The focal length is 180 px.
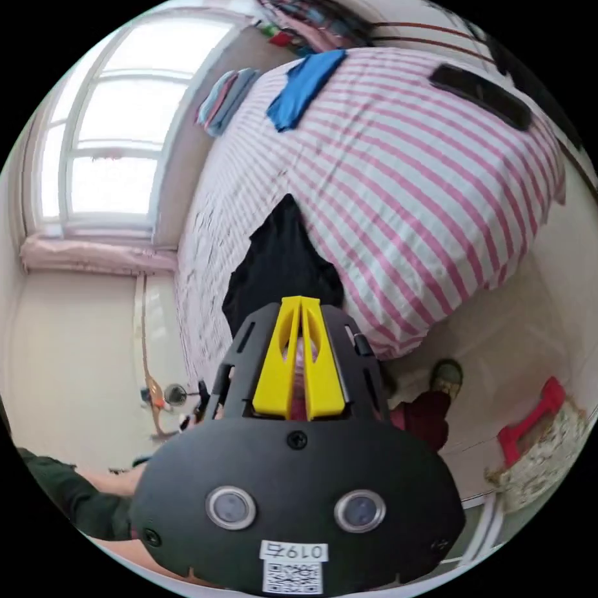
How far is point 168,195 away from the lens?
5.194 feet

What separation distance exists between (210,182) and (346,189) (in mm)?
1300

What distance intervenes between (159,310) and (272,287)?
2.25 m

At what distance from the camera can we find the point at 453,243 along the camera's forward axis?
191 millimetres

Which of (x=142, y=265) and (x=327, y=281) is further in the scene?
(x=142, y=265)

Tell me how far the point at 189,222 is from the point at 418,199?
2139 millimetres

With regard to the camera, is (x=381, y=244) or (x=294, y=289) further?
(x=294, y=289)

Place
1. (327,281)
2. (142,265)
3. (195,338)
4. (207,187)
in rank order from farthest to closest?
1. (142,265)
2. (195,338)
3. (207,187)
4. (327,281)

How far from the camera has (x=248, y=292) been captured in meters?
0.61

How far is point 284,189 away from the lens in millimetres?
475

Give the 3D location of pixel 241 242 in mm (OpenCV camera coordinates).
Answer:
(-229, -227, 684)

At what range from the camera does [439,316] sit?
0.838ft

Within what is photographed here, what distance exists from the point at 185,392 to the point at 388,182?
175.0 centimetres

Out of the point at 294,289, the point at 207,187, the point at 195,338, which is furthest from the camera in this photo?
the point at 195,338

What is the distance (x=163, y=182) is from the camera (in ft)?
4.67

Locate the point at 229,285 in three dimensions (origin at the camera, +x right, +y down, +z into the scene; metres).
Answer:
(-0.284, -0.055, 0.706)

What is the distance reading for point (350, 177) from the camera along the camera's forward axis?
30.1cm

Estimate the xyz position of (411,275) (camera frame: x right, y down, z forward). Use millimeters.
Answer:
(169, -36, 240)

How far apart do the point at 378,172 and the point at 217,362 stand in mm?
1159

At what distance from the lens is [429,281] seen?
0.742 feet

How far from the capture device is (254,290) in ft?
1.90

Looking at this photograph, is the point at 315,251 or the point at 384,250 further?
the point at 315,251

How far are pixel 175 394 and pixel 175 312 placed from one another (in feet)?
3.98
